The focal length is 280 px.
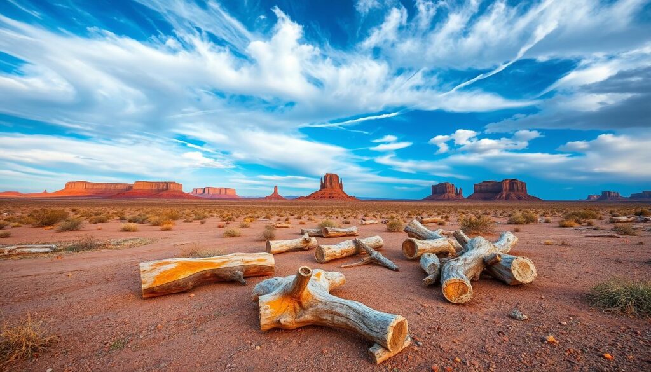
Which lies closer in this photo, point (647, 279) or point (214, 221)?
point (647, 279)

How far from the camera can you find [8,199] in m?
76.1

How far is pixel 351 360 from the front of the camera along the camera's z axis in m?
3.18

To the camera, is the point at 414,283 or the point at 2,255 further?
the point at 2,255

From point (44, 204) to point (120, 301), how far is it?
64585 millimetres

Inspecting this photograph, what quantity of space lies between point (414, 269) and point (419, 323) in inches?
118

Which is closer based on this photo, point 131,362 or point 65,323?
point 131,362

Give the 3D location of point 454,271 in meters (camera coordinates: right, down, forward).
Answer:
(2.38, 1.57, 5.14)

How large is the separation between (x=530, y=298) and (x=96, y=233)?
58.7ft

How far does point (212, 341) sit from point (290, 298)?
1.13 m

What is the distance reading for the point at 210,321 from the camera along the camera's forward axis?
4.30 m

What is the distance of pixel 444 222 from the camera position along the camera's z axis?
18.4 meters

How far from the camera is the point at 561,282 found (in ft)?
18.3

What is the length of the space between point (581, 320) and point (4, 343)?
739cm

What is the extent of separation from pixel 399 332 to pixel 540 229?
14254 millimetres

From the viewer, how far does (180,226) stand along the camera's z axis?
1842cm

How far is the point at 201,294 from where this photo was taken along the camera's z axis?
213 inches

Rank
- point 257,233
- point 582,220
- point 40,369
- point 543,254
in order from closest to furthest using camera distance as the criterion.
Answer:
1. point 40,369
2. point 543,254
3. point 257,233
4. point 582,220

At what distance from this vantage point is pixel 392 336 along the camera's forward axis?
3.19 metres

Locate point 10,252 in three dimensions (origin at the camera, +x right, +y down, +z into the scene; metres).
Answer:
(-9.95, 2.11, 8.79)

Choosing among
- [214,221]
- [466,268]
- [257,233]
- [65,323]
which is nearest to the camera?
[65,323]

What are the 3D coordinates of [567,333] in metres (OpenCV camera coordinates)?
(3.12, 1.90, 3.59)

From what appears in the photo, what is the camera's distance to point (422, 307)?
15.0ft
